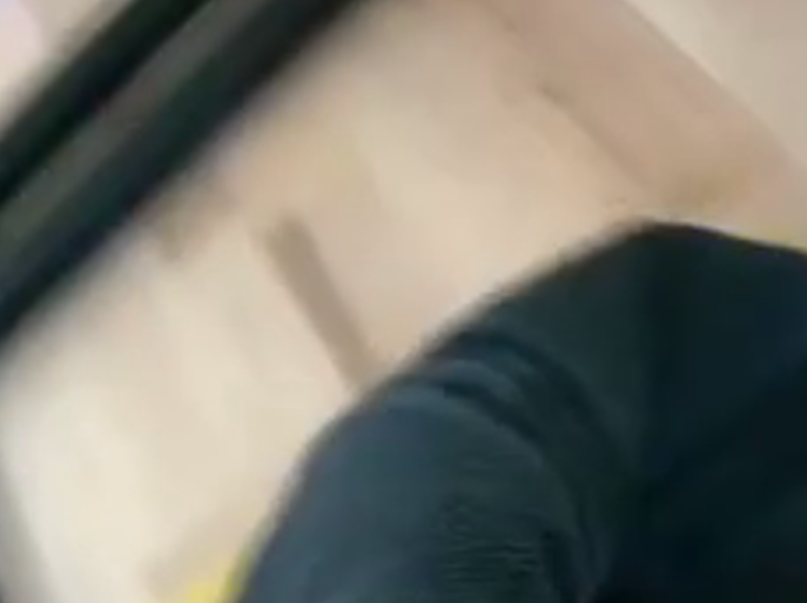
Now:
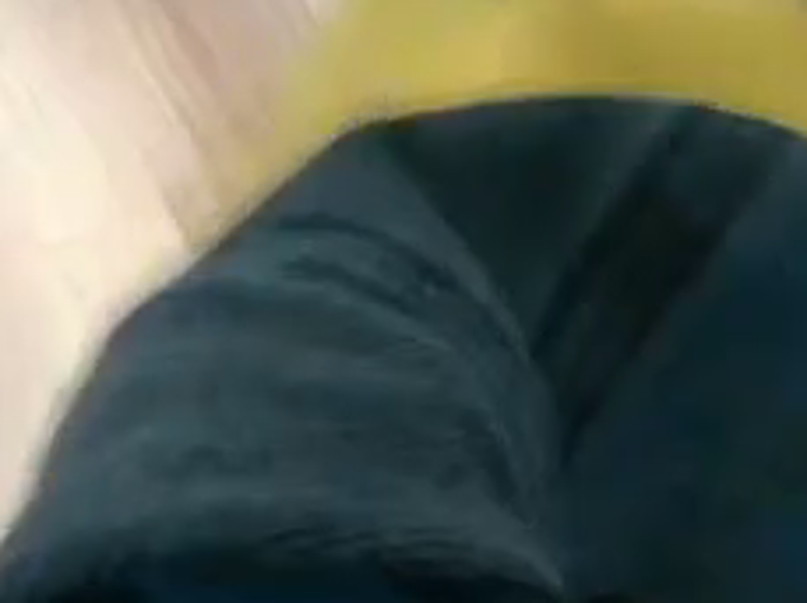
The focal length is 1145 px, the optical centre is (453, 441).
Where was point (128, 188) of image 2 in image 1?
hidden
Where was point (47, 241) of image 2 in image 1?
hidden
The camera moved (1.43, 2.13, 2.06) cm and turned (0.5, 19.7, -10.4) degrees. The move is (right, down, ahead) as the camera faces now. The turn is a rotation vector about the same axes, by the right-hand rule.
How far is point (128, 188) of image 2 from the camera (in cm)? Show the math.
Match in image 1: hidden, so can't triangulate
Depth ~ 27.6 cm
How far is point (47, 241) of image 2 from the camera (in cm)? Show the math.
Match in image 1: hidden, so can't triangulate
Depth ~ 27.3 cm
